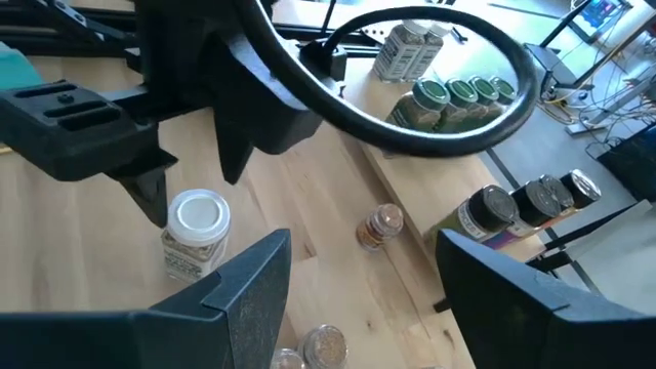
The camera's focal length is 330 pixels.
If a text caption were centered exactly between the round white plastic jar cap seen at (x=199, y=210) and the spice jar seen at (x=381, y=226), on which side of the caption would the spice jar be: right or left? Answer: right
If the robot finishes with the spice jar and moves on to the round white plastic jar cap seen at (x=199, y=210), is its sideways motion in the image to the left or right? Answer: left
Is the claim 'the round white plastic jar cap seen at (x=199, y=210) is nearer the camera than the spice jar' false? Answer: no
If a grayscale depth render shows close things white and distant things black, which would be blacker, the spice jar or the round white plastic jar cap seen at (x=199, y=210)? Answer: the spice jar
